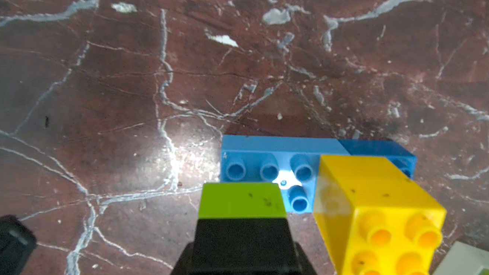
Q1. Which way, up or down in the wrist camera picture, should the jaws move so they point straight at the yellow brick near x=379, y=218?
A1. Up

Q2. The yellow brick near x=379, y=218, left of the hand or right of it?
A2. Right

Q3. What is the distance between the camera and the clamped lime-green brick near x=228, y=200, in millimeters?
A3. Approx. 96 mm

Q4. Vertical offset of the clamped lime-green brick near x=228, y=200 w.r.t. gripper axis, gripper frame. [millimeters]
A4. 17 mm up

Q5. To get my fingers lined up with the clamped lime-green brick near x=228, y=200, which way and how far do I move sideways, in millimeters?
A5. 6 mm left

